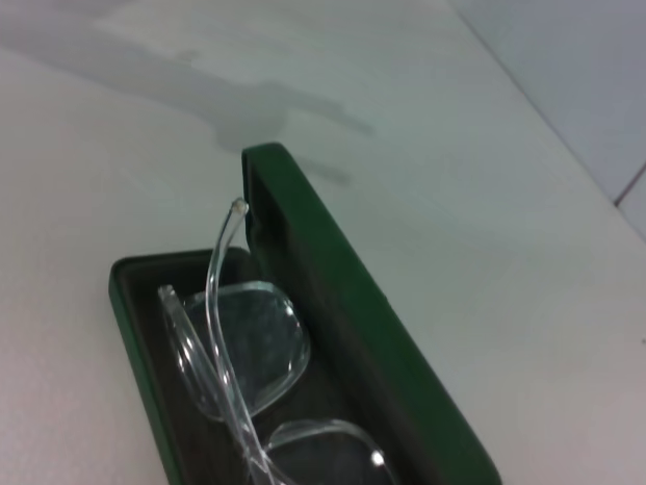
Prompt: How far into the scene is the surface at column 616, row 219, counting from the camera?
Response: 47.9 cm

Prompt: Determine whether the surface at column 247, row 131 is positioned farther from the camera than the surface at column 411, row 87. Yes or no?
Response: no

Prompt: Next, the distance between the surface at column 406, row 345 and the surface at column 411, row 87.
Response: 37.6 cm

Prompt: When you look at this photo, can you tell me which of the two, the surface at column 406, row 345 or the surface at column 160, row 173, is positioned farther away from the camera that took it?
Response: the surface at column 160, row 173

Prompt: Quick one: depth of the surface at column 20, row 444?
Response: 23.1 cm

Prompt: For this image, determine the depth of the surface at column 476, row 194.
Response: 44.7 cm

